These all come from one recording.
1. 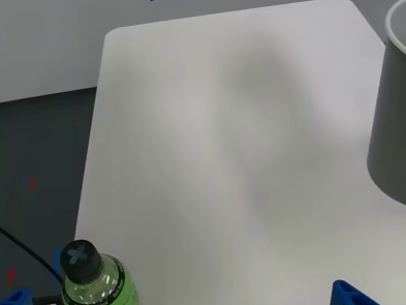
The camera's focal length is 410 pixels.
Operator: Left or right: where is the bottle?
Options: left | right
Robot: left
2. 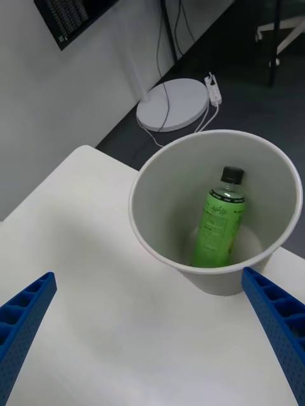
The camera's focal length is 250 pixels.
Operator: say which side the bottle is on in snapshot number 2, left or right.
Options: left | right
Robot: right
